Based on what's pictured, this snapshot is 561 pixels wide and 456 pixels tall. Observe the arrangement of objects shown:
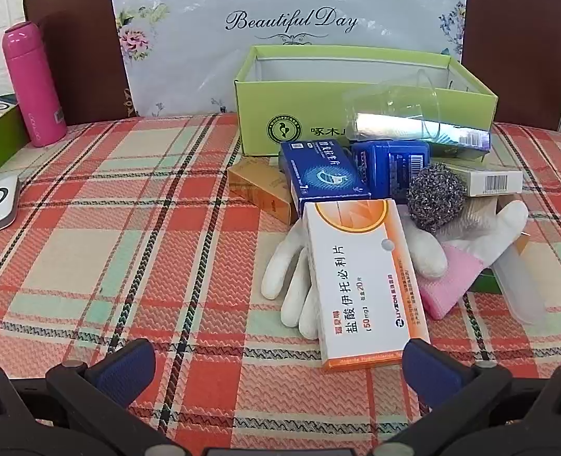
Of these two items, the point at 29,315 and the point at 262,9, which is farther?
the point at 262,9

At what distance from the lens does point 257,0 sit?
1.455 feet

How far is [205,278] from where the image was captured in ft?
0.95

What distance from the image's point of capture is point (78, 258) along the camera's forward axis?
307 millimetres

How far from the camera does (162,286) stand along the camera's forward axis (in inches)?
11.21

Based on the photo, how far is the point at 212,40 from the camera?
479mm

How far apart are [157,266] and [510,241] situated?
27.9 cm

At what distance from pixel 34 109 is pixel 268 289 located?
1.531ft

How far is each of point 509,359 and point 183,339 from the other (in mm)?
225

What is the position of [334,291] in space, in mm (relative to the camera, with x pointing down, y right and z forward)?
(39, 33, 233)

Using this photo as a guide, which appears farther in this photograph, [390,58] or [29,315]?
[390,58]

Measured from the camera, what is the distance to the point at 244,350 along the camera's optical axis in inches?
9.42

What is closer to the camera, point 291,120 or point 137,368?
point 137,368

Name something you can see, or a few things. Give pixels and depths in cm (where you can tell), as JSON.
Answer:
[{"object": "pink cloth", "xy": [450, 280], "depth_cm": 25.2}, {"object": "steel scourer", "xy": [435, 197], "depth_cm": 26.7}, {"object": "floral board", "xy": [283, 14], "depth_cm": 45.5}, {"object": "green open box", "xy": [283, 103], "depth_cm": 37.7}, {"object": "clear cup", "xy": [398, 108]}, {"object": "pink bottle", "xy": [33, 82], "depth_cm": 45.0}]

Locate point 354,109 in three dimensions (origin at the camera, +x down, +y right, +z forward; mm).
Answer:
(-120, 75, 375)

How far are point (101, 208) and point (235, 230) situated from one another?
0.477ft

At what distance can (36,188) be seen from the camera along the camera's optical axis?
0.40 metres

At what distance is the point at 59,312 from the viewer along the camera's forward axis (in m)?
0.26
